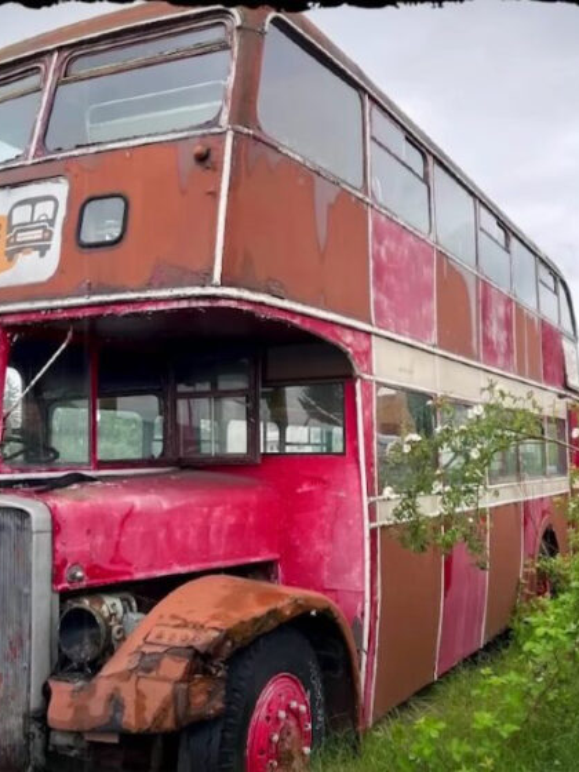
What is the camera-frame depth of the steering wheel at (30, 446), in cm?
489.5
